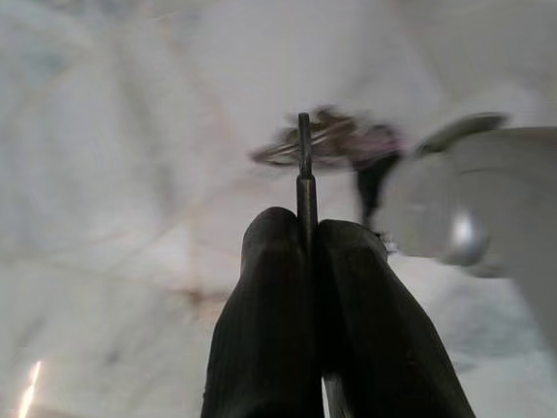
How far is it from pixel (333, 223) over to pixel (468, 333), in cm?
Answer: Around 61.4 cm.
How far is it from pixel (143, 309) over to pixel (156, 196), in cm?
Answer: Around 19.4 cm.
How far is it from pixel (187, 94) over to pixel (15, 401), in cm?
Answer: Around 70.9 cm.
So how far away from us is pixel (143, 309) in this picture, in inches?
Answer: It's roughly 25.7 in from the lens.
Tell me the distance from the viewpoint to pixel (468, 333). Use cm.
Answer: Around 60.3 cm.
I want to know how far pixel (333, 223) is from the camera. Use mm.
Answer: 89 mm or so.
